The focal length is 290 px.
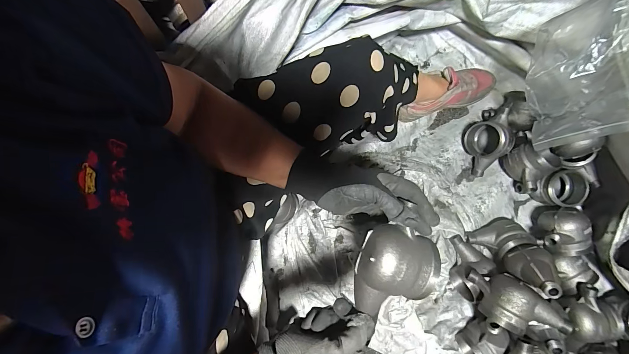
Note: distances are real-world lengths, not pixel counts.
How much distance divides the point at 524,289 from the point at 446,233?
17.2cm

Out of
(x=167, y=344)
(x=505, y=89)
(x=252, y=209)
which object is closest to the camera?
(x=167, y=344)

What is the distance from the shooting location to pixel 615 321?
1.842ft

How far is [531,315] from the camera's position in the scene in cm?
50.9

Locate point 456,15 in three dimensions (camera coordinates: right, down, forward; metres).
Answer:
(0.326, -0.370, 0.661)

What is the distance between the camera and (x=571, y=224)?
0.582 m

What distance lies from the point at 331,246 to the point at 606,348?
0.579 m

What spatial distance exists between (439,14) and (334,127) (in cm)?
49.3

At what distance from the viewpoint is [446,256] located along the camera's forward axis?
624 mm

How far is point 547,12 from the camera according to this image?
1.845 ft

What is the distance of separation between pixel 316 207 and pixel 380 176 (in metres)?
0.329

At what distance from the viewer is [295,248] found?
645mm

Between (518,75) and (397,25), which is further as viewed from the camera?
(518,75)

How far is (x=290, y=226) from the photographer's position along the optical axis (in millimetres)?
656

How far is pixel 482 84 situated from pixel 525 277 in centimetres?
42.7

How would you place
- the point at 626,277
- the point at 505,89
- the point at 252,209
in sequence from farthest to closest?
the point at 505,89 → the point at 626,277 → the point at 252,209

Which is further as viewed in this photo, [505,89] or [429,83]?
[505,89]

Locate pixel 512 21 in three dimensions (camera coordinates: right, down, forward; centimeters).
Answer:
(40.5, -31.9, 58.9)

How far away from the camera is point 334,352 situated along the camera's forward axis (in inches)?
12.20

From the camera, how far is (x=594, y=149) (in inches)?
22.96

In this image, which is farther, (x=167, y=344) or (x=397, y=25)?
(x=397, y=25)

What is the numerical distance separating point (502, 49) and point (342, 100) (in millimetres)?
577

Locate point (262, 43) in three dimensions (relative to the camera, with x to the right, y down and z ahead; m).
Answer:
(-0.099, -0.251, 0.542)
